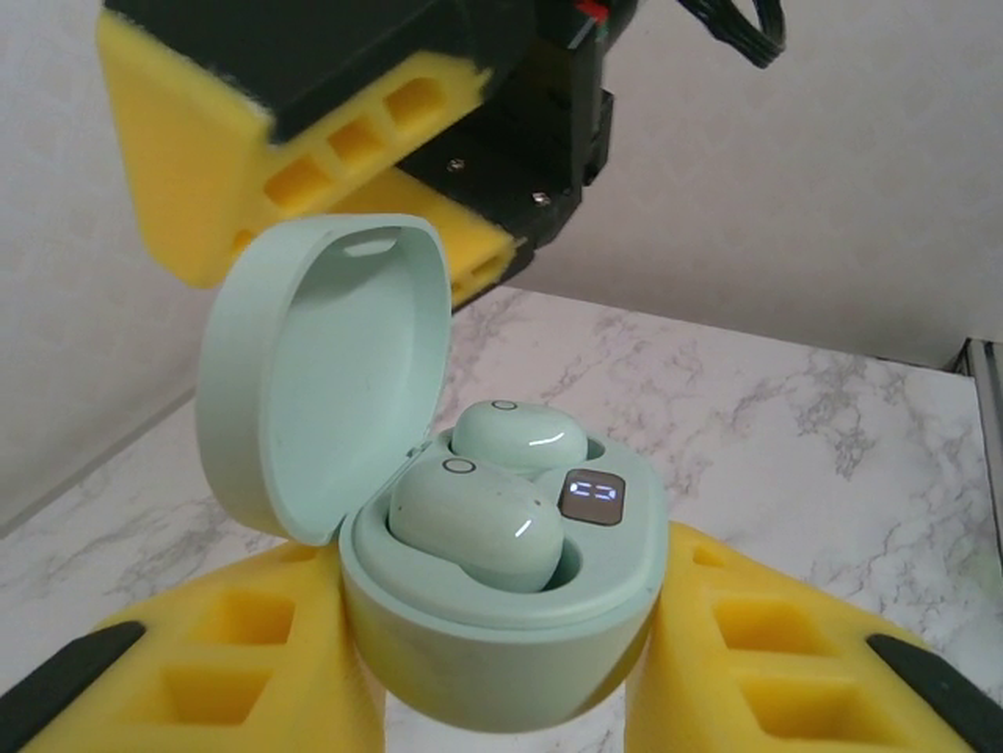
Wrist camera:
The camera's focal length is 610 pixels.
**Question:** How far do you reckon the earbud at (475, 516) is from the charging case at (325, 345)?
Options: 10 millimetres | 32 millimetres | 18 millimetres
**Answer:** 32 millimetres

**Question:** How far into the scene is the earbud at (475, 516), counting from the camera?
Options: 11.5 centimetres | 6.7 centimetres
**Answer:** 6.7 centimetres

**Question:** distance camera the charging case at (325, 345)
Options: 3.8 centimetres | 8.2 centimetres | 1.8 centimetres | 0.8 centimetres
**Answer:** 8.2 centimetres

